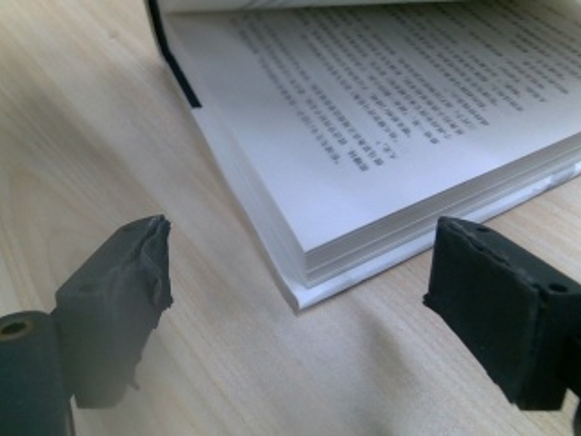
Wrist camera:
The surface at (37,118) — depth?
~17.3 centimetres
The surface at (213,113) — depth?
~17.2 centimetres
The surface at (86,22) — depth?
~21.4 centimetres
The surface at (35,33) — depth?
~20.8 centimetres
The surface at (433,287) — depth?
~9.8 centimetres
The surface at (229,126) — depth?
~16.3 centimetres
